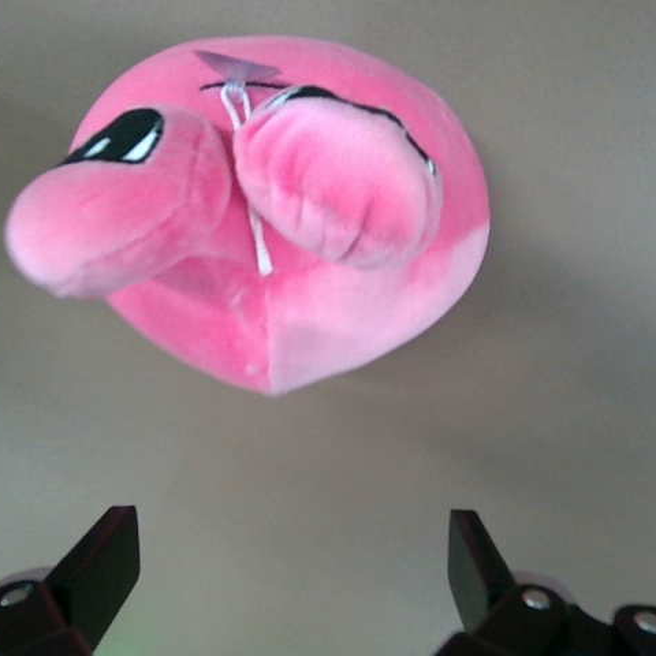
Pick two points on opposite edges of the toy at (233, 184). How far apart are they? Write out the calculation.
Actual size ≈ 15.2 cm
Endpoints: (91, 110), (455, 301)
Size in pixels = sqrt((455 - 91)^2 + (301 - 110)^2) = 411 px
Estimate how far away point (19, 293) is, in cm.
34.9
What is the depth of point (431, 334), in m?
0.326
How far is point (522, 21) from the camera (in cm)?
25.8
